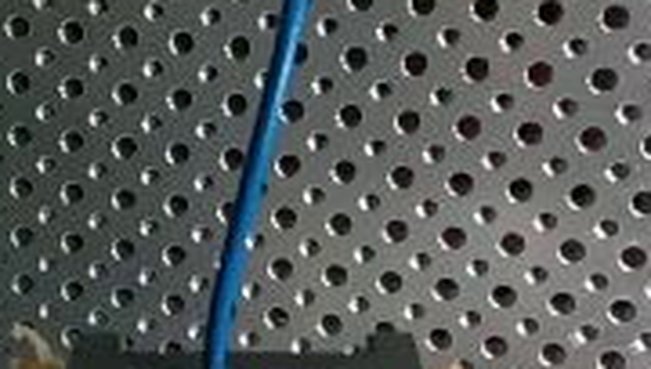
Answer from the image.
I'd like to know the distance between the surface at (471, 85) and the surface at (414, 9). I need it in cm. 3.2
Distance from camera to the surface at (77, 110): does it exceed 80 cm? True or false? False.
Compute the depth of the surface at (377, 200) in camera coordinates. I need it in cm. 39.0
